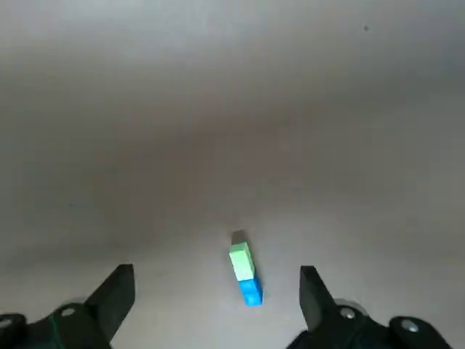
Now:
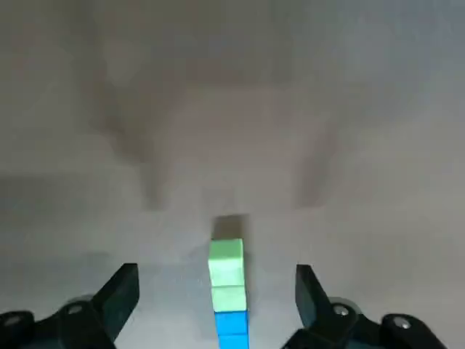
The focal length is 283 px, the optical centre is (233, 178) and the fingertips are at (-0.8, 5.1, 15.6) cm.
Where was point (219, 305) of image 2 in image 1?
[239, 277]
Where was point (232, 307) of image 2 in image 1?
[247, 277]
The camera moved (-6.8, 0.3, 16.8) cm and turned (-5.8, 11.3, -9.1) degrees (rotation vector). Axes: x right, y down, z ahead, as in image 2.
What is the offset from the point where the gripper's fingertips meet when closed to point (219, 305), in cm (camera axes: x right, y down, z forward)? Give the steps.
Same point in image 1: (239, 277)
Lens distortion: small
Corrected for the turn = (239, 277) rotated by (5.8, -11.3, 9.1) degrees = (170, 243)
Parallax in y = 243 - 305 = -62 px
Pixels from centre = 243 - 178 = 65 px
Depth = (focal length × move down - pixels from centre × move ahead) / parallax = (283 × 0.3 - 65 × 16.8) / (-62) = (84.9 - 1092) / (-62) = -1007.1 / (-62) = 16.2 cm
Right of the camera = (x - centre x) × depth / focal length = (219 - 233) × 16.2 / 283 = -0.8 cm
Down from the camera = (y - centre y) × depth / focal length = (305 - 178) × 16.2 / 283 = 7.3 cm
From the fingertips = (right, down, depth) - fingertips = (-0.8, 7.3, 16.2) - (-0.8, 5.1, 15.6) = (0.0, 2.2, 0.6) cm
Is that point where the fingertips would close? no
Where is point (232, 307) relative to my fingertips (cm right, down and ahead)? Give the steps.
Same point in image 1: (247, 277)
Lens distortion: small
Corrected for the turn = (247, 277) rotated by (5.8, -11.3, 9.1) degrees = (178, 244)
Parallax in y = 244 - 307 = -63 px
Pixels from centre = 244 - 178 = 66 px
Depth = (focal length × move down - pixels from centre × move ahead) / parallax = (283 × 0.3 - 66 × 16.8) / (-63) = (84.9 - 1108.8) / (-63) = -1023.9 / (-63) = 16.3 cm
Right of the camera = (x - centre x) × depth / focal length = (232 - 233) × 16.3 / 283 = -0.1 cm
Down from the camera = (y - centre y) × depth / focal length = (307 - 178) × 16.3 / 283 = 7.4 cm
From the fingertips = (right, down, depth) - fingertips = (-0.1, 7.4, 16.3) - (-0.8, 5.1, 15.6) = (0.7, 2.3, 0.7) cm
Is that point where the fingertips would close? no
